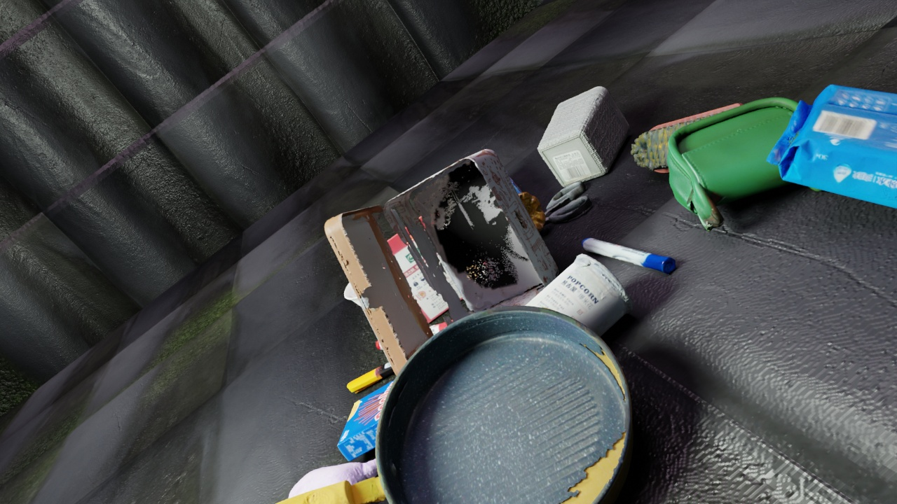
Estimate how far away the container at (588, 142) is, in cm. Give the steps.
Edge pixels: (544, 162), (622, 113)
Actual span across the line of sight ≈ 13.2 cm
Apparent span = sqrt((622 - 544)^2 + (162 - 113)^2) = 92 px
Focal length ≈ 640 px
Depth = focal length * actual span / apparent span = 640 * 13.2 / 92 = 91.8 cm
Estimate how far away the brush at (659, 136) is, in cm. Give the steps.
Edge pixels: (660, 173), (737, 102)
Actual span across the line of sight ≈ 12.1 cm
Apparent span = sqrt((737 - 660)^2 + (173 - 102)^2) = 105 px
Depth = focal length * actual span / apparent span = 640 * 12.1 / 105 = 73.8 cm
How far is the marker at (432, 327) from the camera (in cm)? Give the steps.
Edge pixels: (375, 346), (447, 325)
Actual span across the line of sight ≈ 9.6 cm
Apparent span = sqrt((447 - 375)^2 + (346 - 325)^2) = 75 px
Depth = focal length * actual span / apparent span = 640 * 9.6 / 75 = 81.9 cm
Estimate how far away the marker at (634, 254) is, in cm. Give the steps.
Edge pixels: (582, 241), (675, 267)
Actual span across the line of sight ≈ 10.3 cm
Apparent span = sqrt((675 - 582)^2 + (267 - 241)^2) = 97 px
Depth = focal length * actual span / apparent span = 640 * 10.3 / 97 = 68.0 cm
